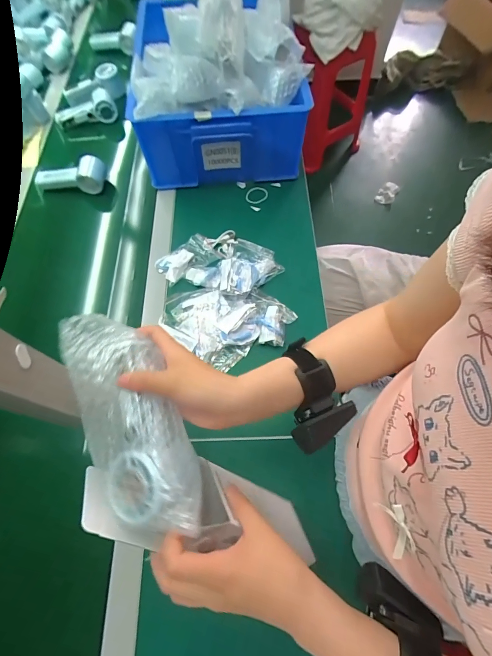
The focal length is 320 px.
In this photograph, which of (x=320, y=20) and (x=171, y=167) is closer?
(x=171, y=167)

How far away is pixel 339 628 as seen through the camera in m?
0.240

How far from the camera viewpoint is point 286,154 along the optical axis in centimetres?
67.4

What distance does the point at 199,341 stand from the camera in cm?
55.4

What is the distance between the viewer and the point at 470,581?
0.163 meters

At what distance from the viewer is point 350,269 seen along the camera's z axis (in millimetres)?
1210

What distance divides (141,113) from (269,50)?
0.862ft

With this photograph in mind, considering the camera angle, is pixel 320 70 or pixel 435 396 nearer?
pixel 435 396

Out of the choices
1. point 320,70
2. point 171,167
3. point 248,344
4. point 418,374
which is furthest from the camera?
point 320,70

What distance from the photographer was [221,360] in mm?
553

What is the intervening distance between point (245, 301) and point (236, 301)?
0.058 feet

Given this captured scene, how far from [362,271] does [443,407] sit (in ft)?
3.692

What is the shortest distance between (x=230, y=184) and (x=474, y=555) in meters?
0.729

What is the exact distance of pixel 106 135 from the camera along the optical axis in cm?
85.2

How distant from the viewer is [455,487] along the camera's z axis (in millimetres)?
177

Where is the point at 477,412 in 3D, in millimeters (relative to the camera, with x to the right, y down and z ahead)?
(125, 45, 173)

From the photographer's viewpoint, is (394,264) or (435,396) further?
(394,264)

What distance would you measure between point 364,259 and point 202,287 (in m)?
0.932

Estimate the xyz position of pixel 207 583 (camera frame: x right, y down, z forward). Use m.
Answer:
(-0.029, 0.189, 0.238)

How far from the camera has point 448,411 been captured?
19.1 cm

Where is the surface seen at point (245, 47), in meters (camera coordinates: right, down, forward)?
(0.000, -0.501, 0.574)

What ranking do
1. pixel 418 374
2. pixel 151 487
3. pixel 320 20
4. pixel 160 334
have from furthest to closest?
pixel 320 20, pixel 160 334, pixel 151 487, pixel 418 374

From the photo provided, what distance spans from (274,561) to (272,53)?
29.97 inches
